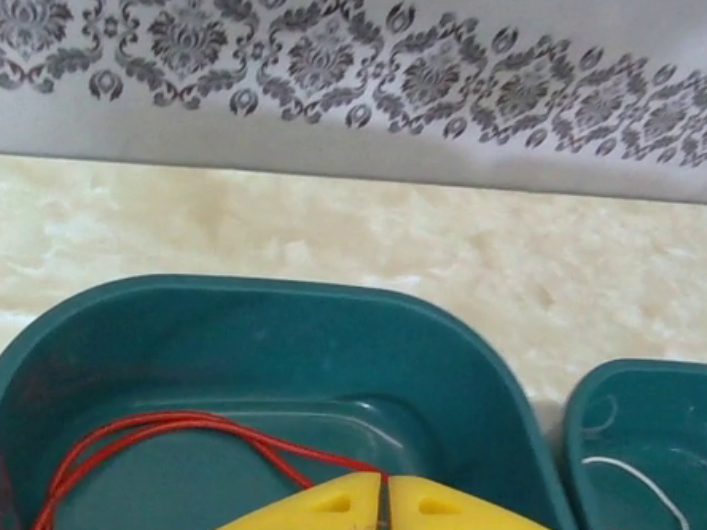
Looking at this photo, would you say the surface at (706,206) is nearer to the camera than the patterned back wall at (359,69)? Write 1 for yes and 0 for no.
0
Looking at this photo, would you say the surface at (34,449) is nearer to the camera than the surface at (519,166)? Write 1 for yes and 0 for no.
1
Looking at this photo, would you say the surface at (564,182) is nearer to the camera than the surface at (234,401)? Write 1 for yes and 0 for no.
0
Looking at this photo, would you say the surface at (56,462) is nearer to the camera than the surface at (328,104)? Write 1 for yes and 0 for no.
1
